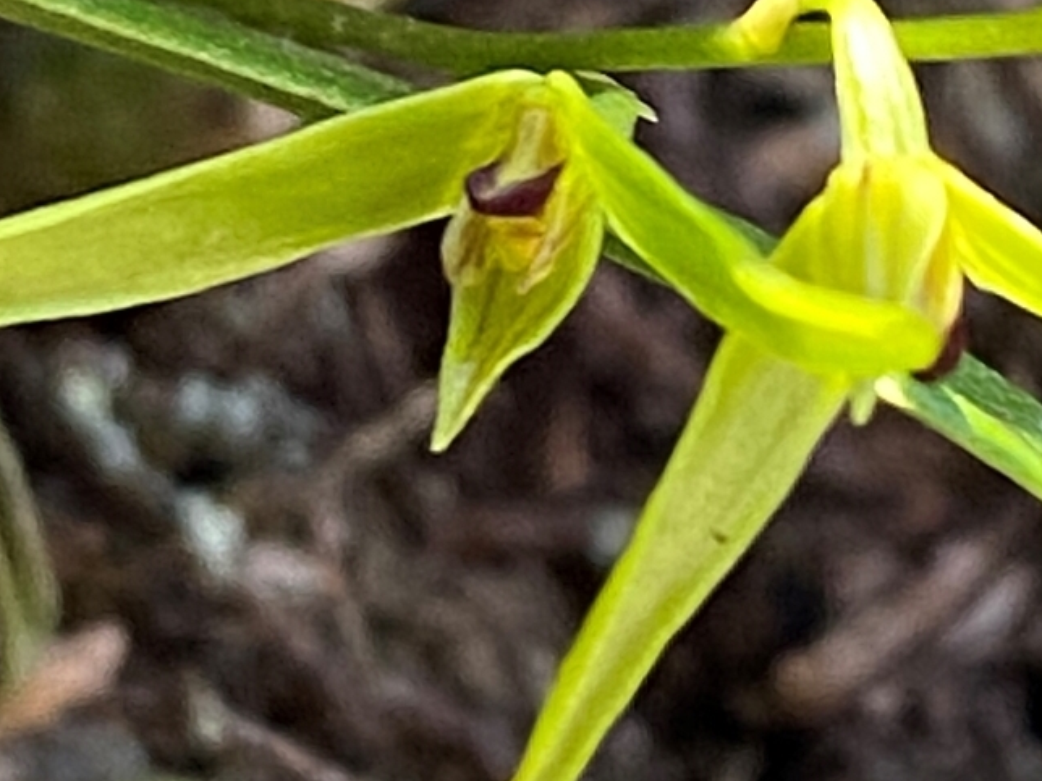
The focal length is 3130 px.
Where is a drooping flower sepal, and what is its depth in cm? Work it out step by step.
Pixel: (513, 259)
Opposite edges: (445, 447), (546, 84)
Apparent size = √((546 - 445)² + (447 - 84)²) = 377 px
Actual size ≈ 1.1 cm
Distance from the camera = focal length · actual size / apparent size = 3130 · 1.1 / 377 = 9.1 cm
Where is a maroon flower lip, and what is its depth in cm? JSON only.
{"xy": [510, 193], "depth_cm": 9.1}
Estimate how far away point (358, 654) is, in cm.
16.3
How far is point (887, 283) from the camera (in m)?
0.083
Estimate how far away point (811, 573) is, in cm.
18.9
